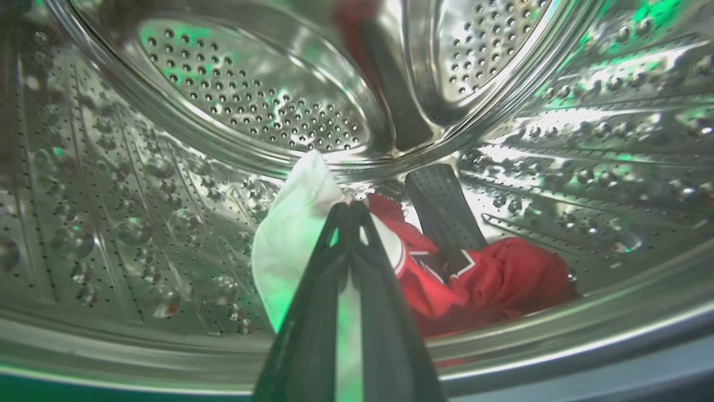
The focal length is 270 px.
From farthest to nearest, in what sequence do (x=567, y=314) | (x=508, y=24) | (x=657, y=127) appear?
(x=508, y=24)
(x=657, y=127)
(x=567, y=314)

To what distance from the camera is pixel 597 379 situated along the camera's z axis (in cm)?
12.0

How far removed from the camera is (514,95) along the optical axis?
332 millimetres

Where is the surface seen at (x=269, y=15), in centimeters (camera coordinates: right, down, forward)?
(-8.5, -17.7, 26.8)

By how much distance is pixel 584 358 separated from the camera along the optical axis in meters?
0.126

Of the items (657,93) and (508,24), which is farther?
(508,24)

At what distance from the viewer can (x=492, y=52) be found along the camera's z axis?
1.053 feet

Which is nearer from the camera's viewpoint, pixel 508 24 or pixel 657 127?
pixel 657 127

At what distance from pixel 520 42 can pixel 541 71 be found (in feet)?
0.135

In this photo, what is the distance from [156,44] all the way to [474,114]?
36.9 centimetres

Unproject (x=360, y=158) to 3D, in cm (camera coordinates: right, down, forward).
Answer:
(0.6, -4.8, 38.8)

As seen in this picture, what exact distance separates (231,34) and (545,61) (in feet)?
1.124

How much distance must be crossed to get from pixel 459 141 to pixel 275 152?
245mm

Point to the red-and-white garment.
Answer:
(480, 285)

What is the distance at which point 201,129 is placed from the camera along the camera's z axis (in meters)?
0.313

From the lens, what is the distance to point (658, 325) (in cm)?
11.7

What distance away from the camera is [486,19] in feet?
1.005

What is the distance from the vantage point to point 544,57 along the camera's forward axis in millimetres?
303
